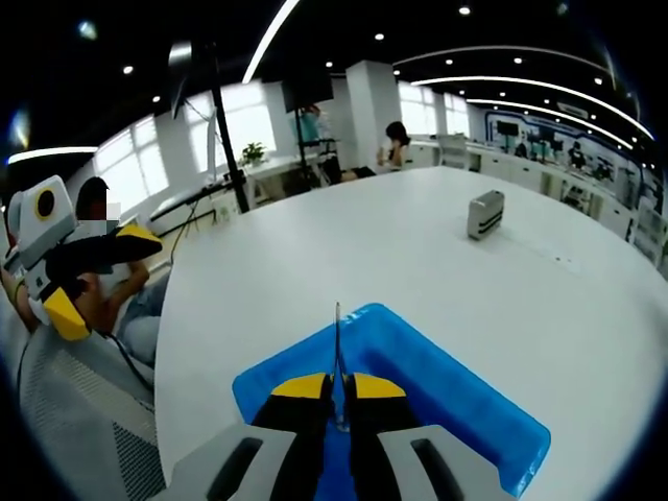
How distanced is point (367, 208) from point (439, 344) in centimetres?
37.1

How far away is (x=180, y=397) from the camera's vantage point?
0.492 feet

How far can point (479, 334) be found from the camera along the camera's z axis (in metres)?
0.18

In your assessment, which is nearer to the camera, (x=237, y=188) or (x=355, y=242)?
(x=355, y=242)

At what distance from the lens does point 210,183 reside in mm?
555

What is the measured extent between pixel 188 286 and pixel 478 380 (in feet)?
1.32

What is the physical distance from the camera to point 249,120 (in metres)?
3.12

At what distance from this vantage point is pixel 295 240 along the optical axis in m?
0.39

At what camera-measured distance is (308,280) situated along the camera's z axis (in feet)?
0.95

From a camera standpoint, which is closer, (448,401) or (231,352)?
(448,401)

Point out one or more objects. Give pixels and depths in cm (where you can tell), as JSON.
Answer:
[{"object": "container", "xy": [449, 391], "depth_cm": 11.2}, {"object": "tweezers", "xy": [336, 338]}]

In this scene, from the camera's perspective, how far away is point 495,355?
0.499 feet

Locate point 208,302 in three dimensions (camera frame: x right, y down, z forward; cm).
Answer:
(-18.3, 5.0, 27.4)

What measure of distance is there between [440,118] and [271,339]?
22.421 feet

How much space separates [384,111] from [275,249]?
3.97m

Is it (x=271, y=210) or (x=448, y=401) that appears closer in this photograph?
(x=448, y=401)

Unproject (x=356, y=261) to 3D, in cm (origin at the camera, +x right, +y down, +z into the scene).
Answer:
(2.8, -0.8, 31.1)

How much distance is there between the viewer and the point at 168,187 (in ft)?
9.46
